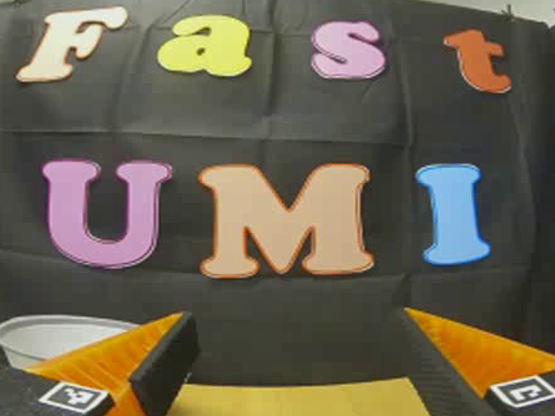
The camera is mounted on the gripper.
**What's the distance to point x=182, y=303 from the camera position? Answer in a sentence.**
Relative to the camera, point x=182, y=303 sits at a depth of 53.6 cm.

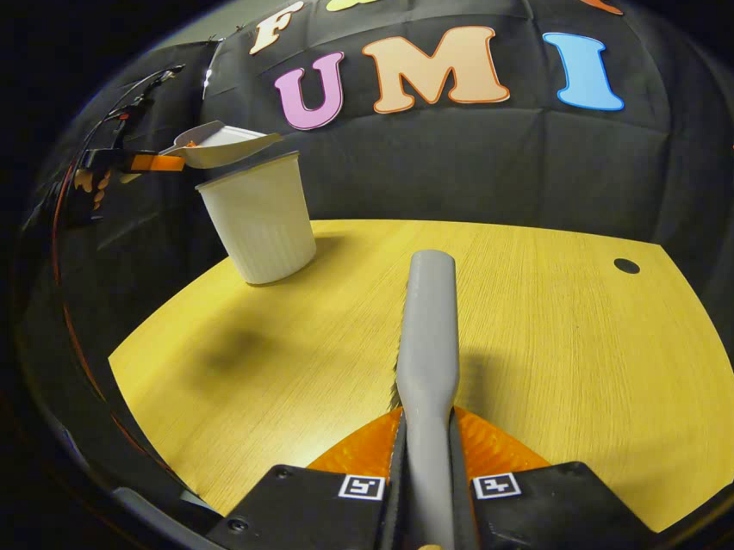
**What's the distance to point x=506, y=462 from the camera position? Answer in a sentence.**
Relative to the camera, point x=506, y=462 sits at a depth of 6.5 cm.

